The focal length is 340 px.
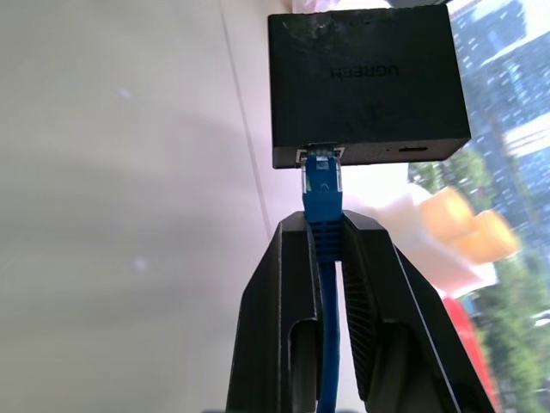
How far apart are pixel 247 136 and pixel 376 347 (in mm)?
236

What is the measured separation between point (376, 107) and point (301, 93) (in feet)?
0.070

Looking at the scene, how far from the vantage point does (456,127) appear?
0.091 meters

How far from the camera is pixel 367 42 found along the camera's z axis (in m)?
0.098

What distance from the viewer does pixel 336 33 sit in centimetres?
9.9

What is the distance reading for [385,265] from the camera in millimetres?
69

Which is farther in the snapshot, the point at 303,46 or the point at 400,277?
the point at 303,46

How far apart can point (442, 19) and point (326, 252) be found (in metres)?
0.075

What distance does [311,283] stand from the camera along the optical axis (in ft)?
0.220

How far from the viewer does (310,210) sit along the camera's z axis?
0.093 meters

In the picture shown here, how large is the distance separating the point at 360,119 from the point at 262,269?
0.051 metres

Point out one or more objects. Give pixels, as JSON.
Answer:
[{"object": "cable", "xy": [320, 198]}]

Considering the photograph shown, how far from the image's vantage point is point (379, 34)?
0.098m

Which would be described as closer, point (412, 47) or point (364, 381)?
point (364, 381)

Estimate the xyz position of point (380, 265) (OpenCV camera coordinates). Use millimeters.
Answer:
(22, 12, 69)

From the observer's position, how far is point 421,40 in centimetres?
9.6

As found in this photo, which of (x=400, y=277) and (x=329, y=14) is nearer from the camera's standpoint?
(x=400, y=277)

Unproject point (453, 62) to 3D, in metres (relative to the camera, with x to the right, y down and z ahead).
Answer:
(0.051, -0.041, 0.094)
